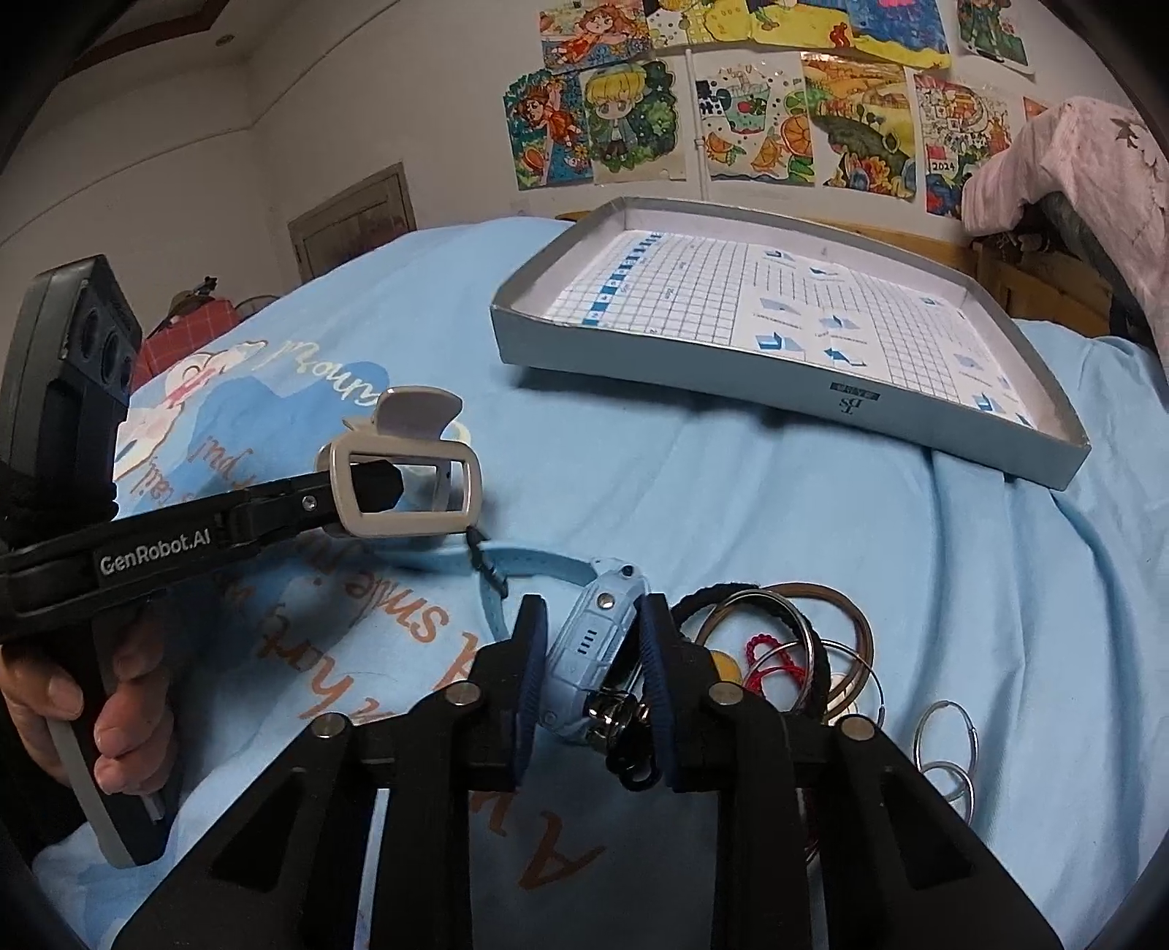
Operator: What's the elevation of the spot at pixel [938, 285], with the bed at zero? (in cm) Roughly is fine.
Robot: 6
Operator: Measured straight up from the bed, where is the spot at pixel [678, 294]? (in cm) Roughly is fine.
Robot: 4
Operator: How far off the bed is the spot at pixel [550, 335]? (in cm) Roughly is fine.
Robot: 5
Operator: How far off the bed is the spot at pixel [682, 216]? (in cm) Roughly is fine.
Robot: 9
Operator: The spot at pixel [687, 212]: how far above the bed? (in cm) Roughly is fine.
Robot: 9
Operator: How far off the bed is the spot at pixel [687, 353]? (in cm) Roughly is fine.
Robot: 4
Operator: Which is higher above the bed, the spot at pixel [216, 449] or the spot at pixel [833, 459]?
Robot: spot at pixel [216, 449]
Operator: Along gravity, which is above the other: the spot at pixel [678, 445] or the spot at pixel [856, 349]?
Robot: spot at pixel [856, 349]
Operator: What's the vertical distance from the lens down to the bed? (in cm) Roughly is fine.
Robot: 12
